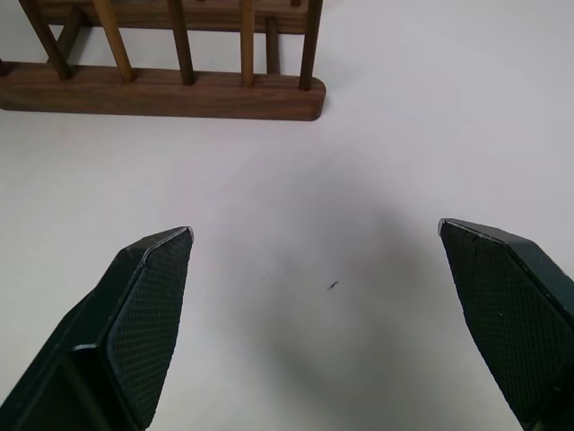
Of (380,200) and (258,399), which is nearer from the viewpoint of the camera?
(258,399)

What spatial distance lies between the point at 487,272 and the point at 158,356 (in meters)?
0.074

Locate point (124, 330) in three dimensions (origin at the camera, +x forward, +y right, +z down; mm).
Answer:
(62, -28, 20)

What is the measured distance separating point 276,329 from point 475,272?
9.3 centimetres

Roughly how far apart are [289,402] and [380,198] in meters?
0.112

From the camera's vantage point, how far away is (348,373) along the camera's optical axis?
0.145m

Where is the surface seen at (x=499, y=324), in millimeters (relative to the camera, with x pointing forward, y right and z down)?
(74, 46, 23)

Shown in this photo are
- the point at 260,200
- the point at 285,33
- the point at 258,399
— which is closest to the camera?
the point at 258,399

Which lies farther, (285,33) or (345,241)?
(285,33)

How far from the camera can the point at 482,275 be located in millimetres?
81

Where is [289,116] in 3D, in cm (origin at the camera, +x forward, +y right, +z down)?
(22.5, 0.5, -6.3)

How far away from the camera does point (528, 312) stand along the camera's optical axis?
0.066 m

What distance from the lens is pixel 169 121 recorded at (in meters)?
0.225

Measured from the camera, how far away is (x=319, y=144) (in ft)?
0.712

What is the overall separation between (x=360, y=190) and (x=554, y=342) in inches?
5.58

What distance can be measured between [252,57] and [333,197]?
0.096 m

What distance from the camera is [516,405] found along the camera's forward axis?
2.71 inches

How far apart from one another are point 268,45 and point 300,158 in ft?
0.337

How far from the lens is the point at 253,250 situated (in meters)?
0.174

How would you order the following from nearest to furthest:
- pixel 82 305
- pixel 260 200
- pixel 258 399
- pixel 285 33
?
pixel 82 305 → pixel 258 399 → pixel 260 200 → pixel 285 33

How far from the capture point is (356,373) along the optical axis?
0.144m

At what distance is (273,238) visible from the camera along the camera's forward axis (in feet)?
0.589

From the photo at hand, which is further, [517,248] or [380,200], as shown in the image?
[380,200]
